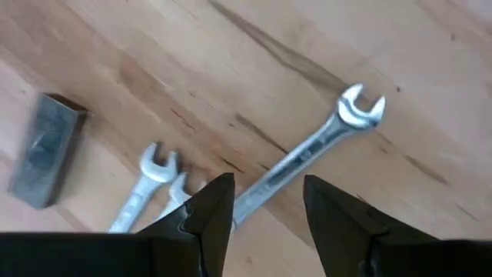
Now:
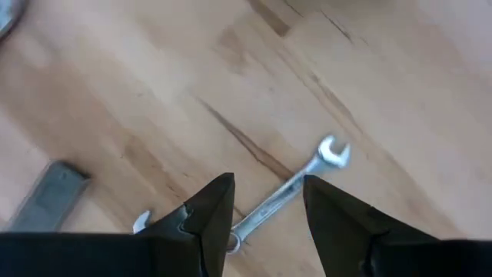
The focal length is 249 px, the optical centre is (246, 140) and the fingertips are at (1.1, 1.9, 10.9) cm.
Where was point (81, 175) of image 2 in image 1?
[76, 108]
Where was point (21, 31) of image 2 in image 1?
out of view
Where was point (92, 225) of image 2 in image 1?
[97, 161]
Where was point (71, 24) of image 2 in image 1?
out of view
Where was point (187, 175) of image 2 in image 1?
[193, 94]
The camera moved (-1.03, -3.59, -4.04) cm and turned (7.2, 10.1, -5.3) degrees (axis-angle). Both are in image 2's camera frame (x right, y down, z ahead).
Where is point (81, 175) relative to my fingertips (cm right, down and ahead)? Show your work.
In image 1: (76, 108)
Lens distortion: small
With the camera's turn undone = (76, 108) rotated by (-7.2, -10.1, 5.3) degrees = (8, 117)
Shift in x = 8 - 81 = -73 px
Pixels from centre = 8 - 246 = -238 px
Depth = (focal length * move right - pixels from centre * move ahead) / shift = (249 * (-1.03) - (-238) * (-4.04)) / (-73) = (-256.47 - 961.52) / (-73) = -1217.99 / (-73) = 16.7 cm
Right of the camera = (x - centre x) * depth / focal length = (81 - 246) * 16.7 / 249 = -11.1 cm
Down from the camera = (y - centre y) * depth / focal length = (175 - 140) * 16.7 / 249 = 2.3 cm
From the fingertips = (right, down, depth) - fingertips = (-11.1, 2.3, 16.7) - (1.1, 1.9, 10.9) = (-12.2, 0.4, 5.8) cm
Between the fingers? no
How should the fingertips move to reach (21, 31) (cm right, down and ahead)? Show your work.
In image 1: out of view, so can't triangulate
Estimated depth ~ 17.0 cm
Right of the camera ~ -15.5 cm
Down from the camera ~ -7.5 cm
From the fingertips = (right, down, depth) - fingertips = (-15.5, -7.5, 17.0) - (1.1, 1.9, 10.9) = (-16.6, -9.4, 6.1) cm
Between the fingers? no
